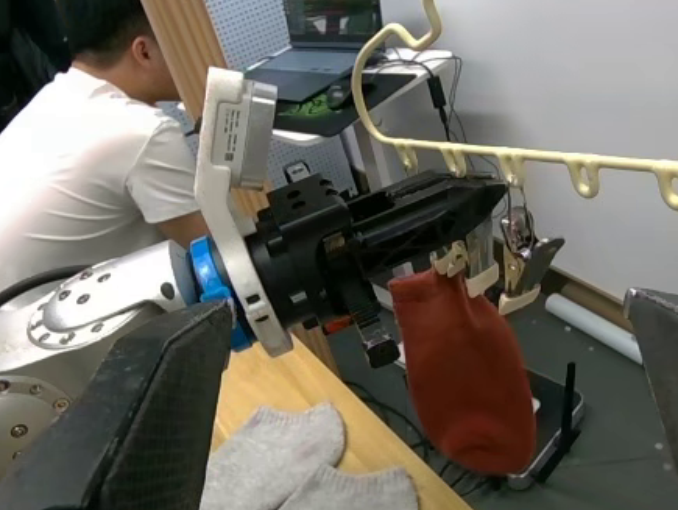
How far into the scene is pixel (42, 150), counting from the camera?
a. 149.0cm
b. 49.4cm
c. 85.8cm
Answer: c
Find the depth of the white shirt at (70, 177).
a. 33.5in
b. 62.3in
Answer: a
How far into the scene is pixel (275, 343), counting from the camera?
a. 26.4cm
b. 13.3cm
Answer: a
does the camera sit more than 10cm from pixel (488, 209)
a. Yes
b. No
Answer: a
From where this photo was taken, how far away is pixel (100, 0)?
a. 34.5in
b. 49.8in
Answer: a
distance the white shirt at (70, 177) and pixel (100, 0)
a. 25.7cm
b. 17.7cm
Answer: a
